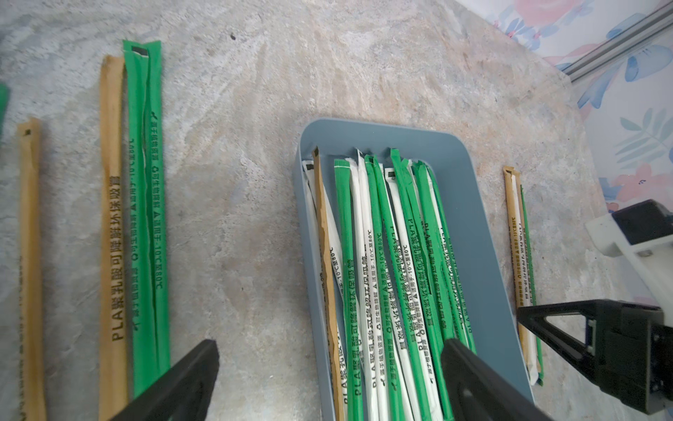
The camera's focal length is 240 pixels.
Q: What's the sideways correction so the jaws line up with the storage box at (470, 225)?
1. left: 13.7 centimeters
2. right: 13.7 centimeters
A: 2
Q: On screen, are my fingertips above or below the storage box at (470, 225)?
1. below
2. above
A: 1
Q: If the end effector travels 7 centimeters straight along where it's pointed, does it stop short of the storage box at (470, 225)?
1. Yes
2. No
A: 1
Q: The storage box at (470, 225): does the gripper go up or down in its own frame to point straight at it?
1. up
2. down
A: 2
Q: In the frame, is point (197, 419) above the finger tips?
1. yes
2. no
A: 2
